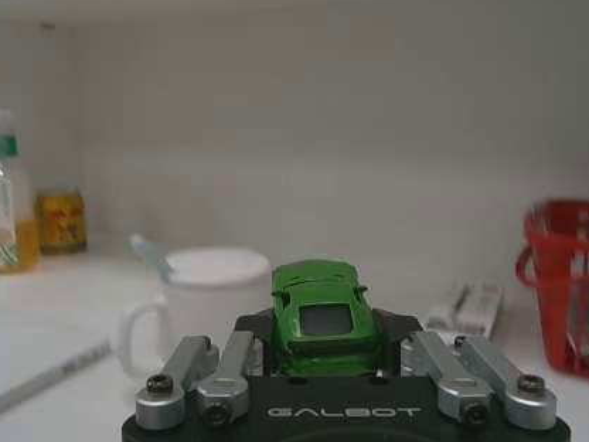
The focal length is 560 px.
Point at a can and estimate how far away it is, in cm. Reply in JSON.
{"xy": [60, 207], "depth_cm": 75.8}
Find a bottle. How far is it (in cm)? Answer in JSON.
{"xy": [7, 221], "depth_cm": 68.7}
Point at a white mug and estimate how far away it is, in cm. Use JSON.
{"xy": [214, 285], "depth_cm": 37.9}
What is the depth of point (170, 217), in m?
0.85
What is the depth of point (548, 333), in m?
0.44
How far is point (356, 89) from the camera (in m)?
0.66
